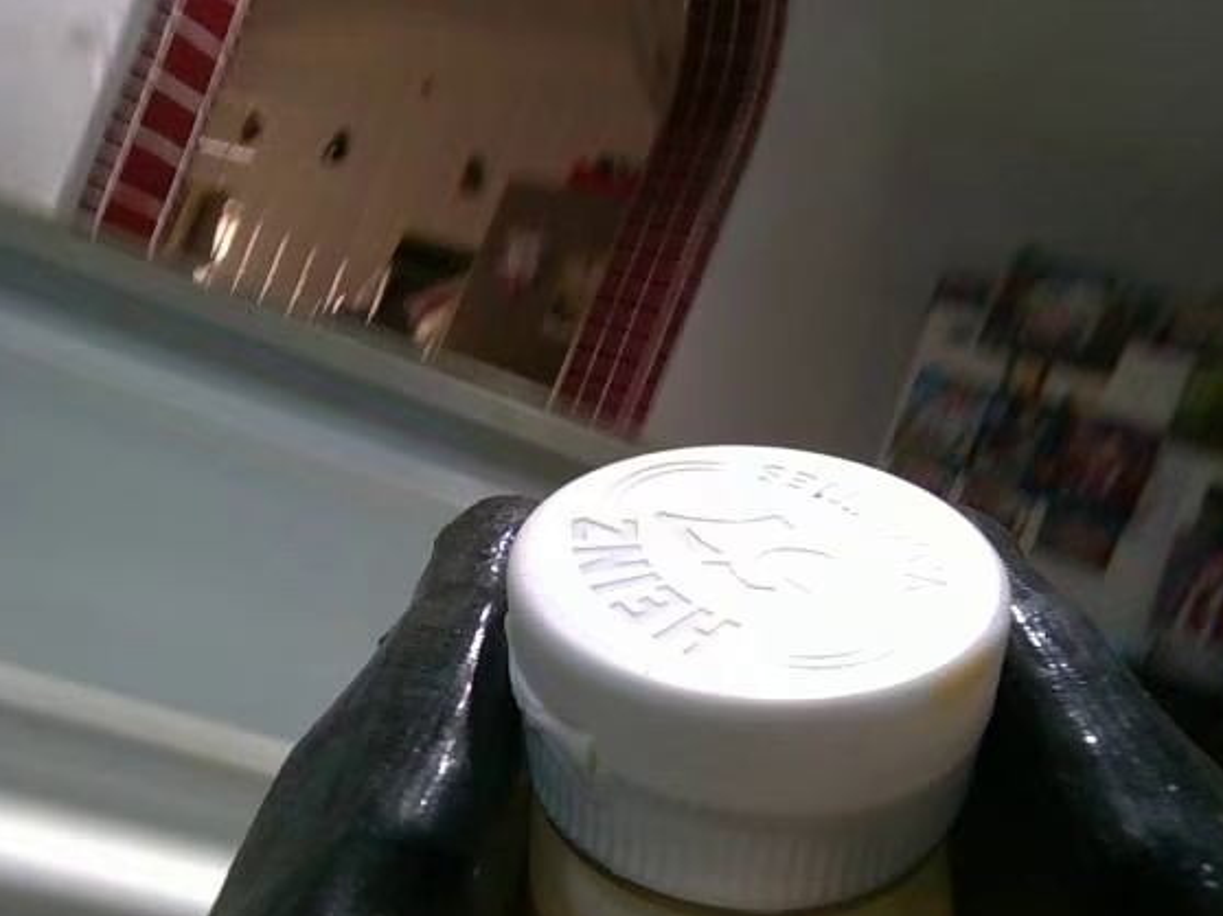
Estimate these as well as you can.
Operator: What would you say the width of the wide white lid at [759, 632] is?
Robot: 3.3 centimetres
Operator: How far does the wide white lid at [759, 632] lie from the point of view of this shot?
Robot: Roughly 5.9 centimetres from the viewpoint.
